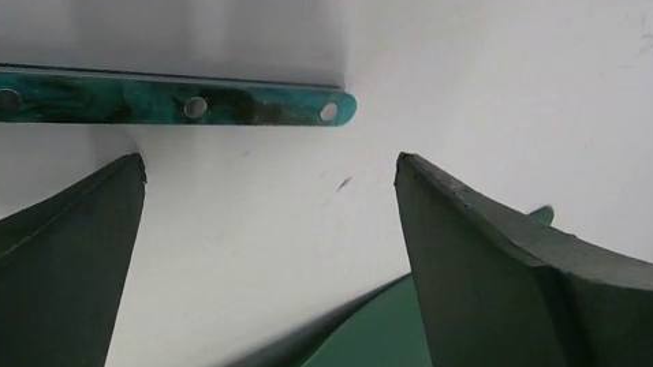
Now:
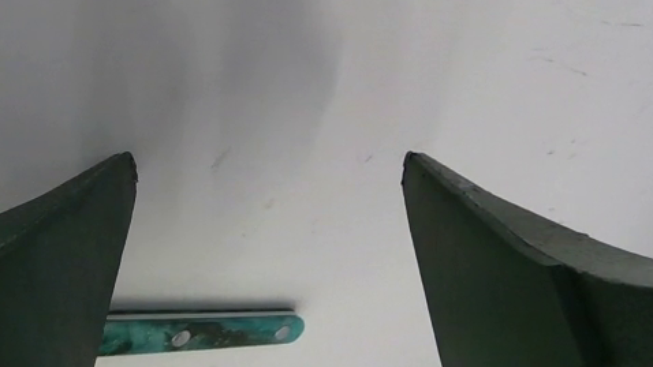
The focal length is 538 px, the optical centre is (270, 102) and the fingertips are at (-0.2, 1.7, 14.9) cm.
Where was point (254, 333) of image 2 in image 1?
[293, 109]
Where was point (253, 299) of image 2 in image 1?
[288, 67]
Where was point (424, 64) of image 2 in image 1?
out of view
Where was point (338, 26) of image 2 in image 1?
out of view
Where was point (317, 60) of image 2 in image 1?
out of view
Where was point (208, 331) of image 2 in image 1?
[231, 100]
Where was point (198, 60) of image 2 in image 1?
out of view
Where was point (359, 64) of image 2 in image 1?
out of view
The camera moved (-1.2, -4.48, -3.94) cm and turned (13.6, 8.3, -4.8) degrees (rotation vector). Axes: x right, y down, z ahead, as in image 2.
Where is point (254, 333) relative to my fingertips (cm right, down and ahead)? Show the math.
In image 1: (293, 109)
Lens distortion: small
Corrected for the turn = (293, 109) rotated by (-13.6, -8.3, 4.8) degrees = (208, 239)
Parallax in y = 239 - 333 = -94 px
Pixels from centre = 239 - 102 = 137 px
Depth = (focal length · move down - pixels from centre · move ahead) / parallax = (538 · (-4.48) - 137 · (-3.94)) / (-94) = (-2410.24 - (-539.78)) / (-94) = -1870.46 / (-94) = 19.9 cm
Right of the camera = (x - centre x) · depth / focal length = (254 - 270) · 19.9 / 538 = -0.6 cm
Down from the camera = (y - centre y) · depth / focal length = (333 - 102) · 19.9 / 538 = 8.5 cm
Offset = (right, down, depth) - fingertips = (-0.6, 8.5, 19.9) - (-0.2, 1.7, 14.9) = (-0.4, 6.8, 5.0) cm
Between the fingers? no
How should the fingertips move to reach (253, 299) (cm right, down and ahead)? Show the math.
In image 1: (288, 67)
Lens distortion: small
Corrected for the turn = (288, 67) rotated by (-13.6, -8.3, 4.8) degrees = (207, 194)
Parallax in y = 194 - 299 = -105 px
Pixels from centre = 194 - 102 = 92 px
Depth = (focal length · move down - pixels from centre · move ahead) / parallax = (538 · (-4.48) - 92 · (-3.94)) / (-105) = (-2410.24 - (-362.48)) / (-105) = -2047.76 / (-105) = 19.5 cm
Right of the camera = (x - centre x) · depth / focal length = (253 - 270) · 19.5 / 538 = -0.6 cm
Down from the camera = (y - centre y) · depth / focal length = (299 - 102) · 19.5 / 538 = 7.1 cm
Offset = (right, down, depth) - fingertips = (-0.6, 7.1, 19.5) - (-0.2, 1.7, 14.9) = (-0.4, 5.4, 4.6) cm
Between the fingers? no
